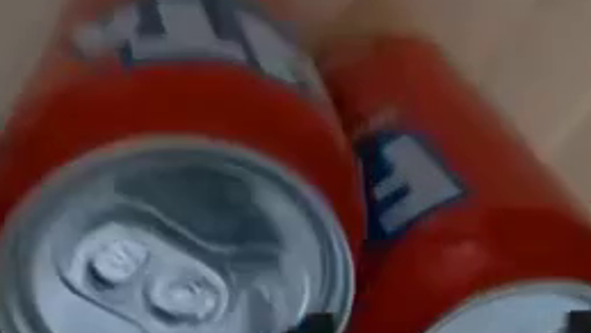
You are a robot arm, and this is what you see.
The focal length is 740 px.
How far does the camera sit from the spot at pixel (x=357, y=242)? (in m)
0.12
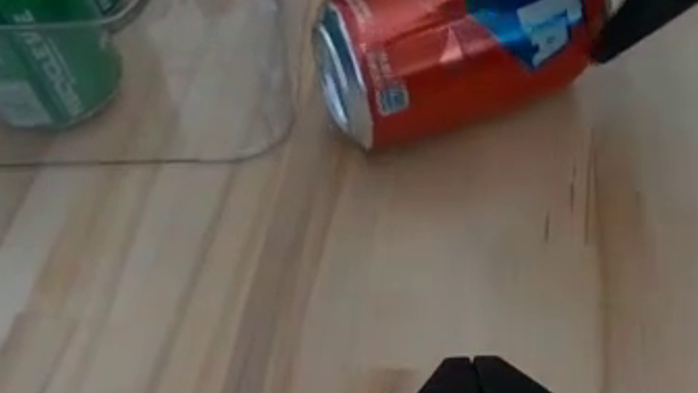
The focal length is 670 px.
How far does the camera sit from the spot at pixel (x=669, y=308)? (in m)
0.25
